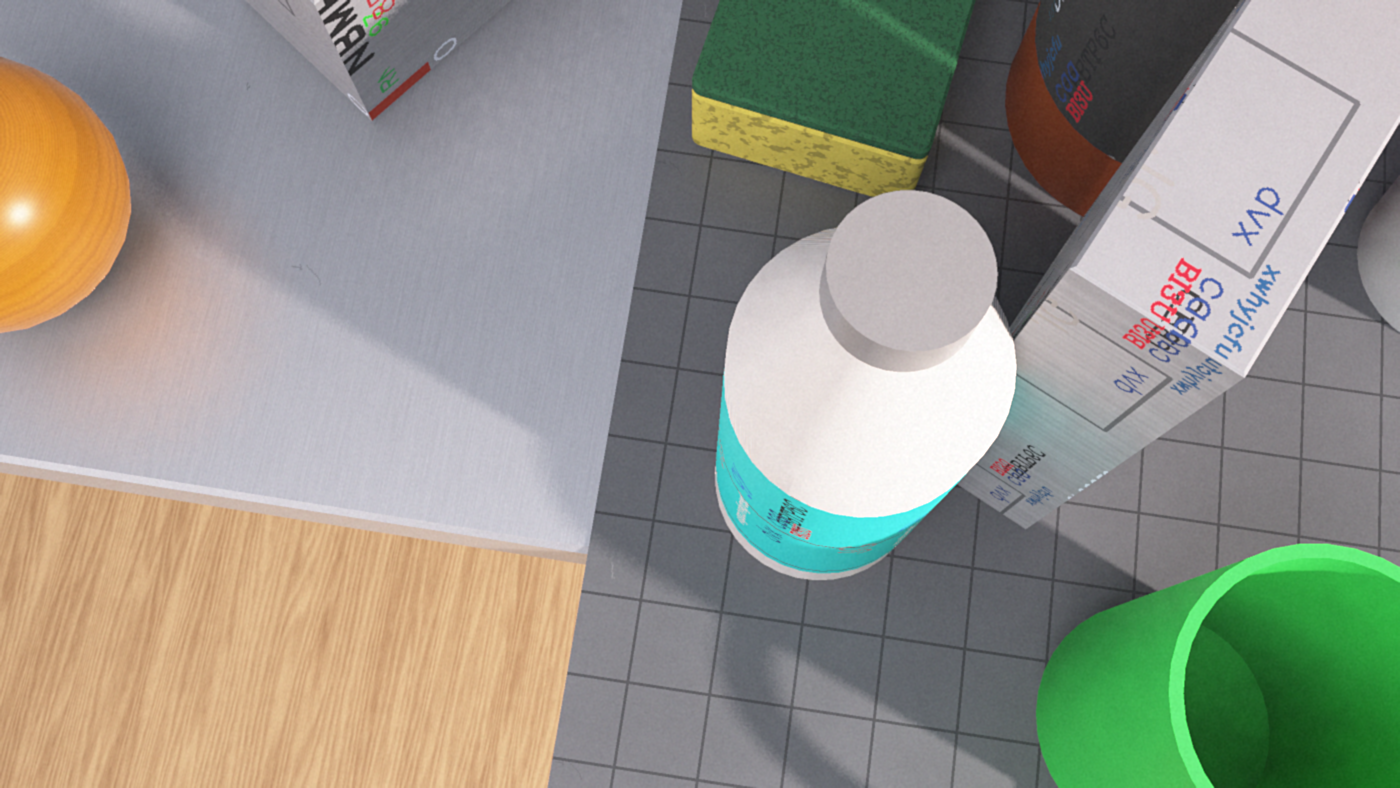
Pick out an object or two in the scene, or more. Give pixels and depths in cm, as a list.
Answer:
- bottle (861, 384): 25.4 cm

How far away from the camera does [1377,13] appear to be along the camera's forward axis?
10.36 inches

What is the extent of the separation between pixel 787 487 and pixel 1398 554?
0.221m

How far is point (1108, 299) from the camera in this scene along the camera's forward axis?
250 mm

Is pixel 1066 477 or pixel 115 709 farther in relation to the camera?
pixel 115 709

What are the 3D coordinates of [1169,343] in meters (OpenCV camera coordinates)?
(0.087, -0.009, 0.250)

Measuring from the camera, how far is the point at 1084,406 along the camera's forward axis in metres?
0.299

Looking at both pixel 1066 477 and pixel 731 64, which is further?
pixel 731 64

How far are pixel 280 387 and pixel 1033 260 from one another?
0.783ft

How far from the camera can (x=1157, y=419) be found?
282 mm

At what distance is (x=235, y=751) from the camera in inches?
43.76

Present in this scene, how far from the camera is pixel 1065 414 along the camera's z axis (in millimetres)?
309

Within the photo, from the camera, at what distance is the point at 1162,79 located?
34.8cm

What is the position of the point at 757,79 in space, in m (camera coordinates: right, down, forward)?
(0.017, -0.093, 0.398)

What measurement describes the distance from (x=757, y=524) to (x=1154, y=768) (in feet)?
0.370

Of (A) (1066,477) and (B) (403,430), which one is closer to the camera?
(A) (1066,477)

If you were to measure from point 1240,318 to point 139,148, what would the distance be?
34.4 centimetres

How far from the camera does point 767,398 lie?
0.274 metres
